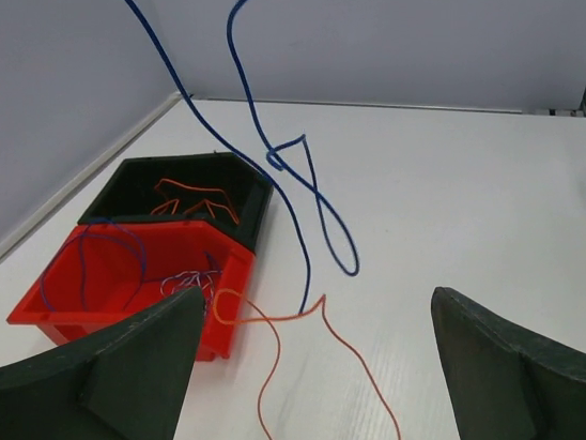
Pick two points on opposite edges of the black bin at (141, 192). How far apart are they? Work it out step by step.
Real size ≈ 18.2 cm
Edge pixels: (108, 181), (267, 206)
Size in pixels = sqrt((267 - 108)^2 + (206 - 181)^2) = 161 px
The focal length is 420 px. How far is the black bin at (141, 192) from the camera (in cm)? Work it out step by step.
Distance = focal length * real size / size in pixels = 420 * 18.2 / 161 = 47.5 cm
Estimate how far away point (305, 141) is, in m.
0.639
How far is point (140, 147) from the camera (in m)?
0.685
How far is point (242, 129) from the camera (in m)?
0.689
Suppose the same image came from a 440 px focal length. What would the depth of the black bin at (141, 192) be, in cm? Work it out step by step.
Distance = focal length * real size / size in pixels = 440 * 18.2 / 161 = 49.7 cm
